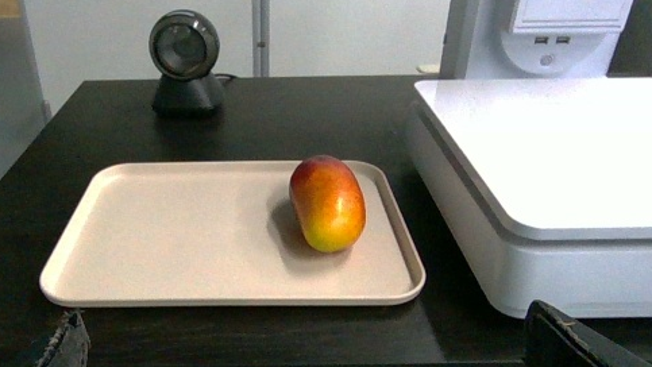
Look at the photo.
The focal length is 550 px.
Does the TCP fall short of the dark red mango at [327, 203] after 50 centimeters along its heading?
nope

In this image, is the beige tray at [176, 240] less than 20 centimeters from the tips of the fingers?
nope

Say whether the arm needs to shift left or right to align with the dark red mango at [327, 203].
Right, as far as I can tell.

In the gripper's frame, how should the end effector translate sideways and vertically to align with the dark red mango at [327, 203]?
It's 5.2 centimeters right and 15.9 centimeters down in the gripper's frame.

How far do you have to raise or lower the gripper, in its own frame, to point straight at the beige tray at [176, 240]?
The up/down offset of the beige tray at [176, 240] from the tool axis, in the tool frame, is 21.0 centimeters down.

